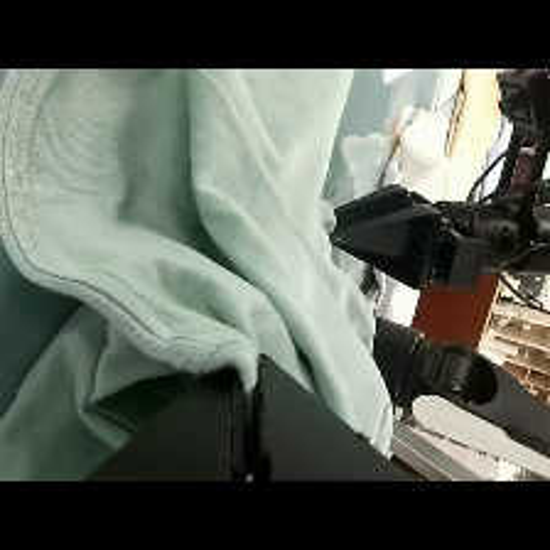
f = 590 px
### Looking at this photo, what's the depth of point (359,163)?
56.4 cm

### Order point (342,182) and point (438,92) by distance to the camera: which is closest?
point (342,182)

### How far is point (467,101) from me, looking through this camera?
91.4 cm

